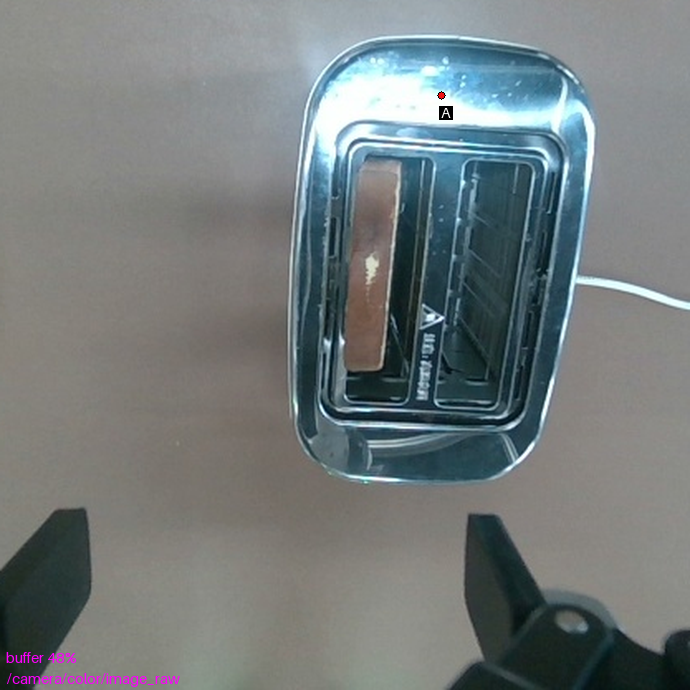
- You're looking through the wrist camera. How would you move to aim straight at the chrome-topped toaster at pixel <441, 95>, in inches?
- right by 2.7 inches, then up by 5.5 inches
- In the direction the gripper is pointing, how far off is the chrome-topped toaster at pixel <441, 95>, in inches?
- 6.8 inches
